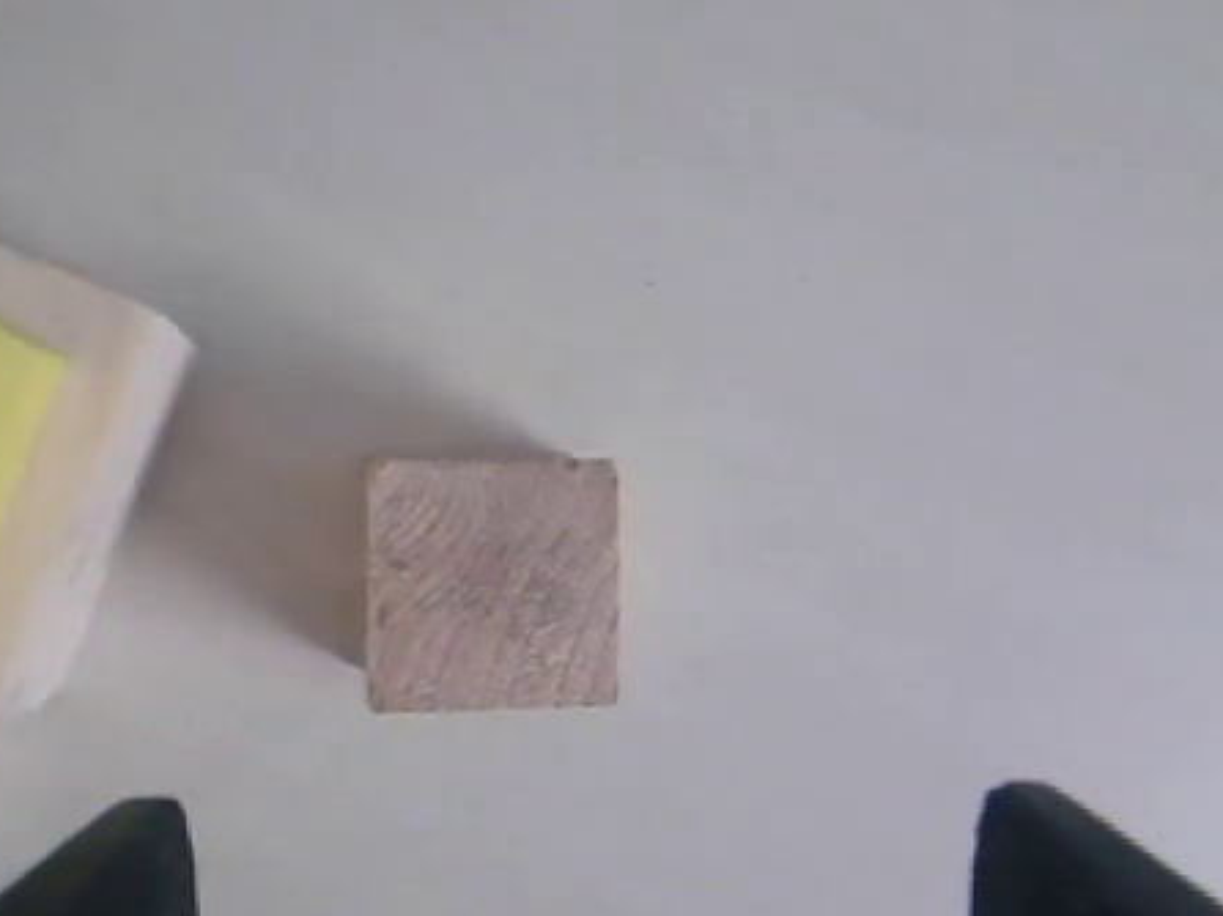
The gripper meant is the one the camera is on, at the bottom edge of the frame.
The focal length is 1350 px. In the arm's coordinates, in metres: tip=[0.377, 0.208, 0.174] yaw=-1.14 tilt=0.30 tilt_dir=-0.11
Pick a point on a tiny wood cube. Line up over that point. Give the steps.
Tiny wood cube: at (492, 555)
Where the gripper would land: (446, 616)
Gap right in the image ≈ 0.009 m
Gap up in the image ≈ 0.012 m
Image right, in the arm's axes = (cos(yaw), sin(yaw)) = (cos(-1.14), sin(-1.14)) = (0.418, -0.909)
Image up, in the arm's axes = (-sin(yaw), cos(yaw)) = (0.909, 0.418)
Move = gap right × image right + gap up × image up = 0.009 × (0.418, -0.909) + 0.012 × (0.909, 0.418) = (0.015, -0.003) m
New position = tip + move = (0.377, 0.208) + (0.015, -0.003) = (0.392, 0.205) m
Distance to move = √(0.015² + (-0.003)²) = 0.015 m
Already lined up (within 0.02 m)? 0.015 < 0.02, so yes
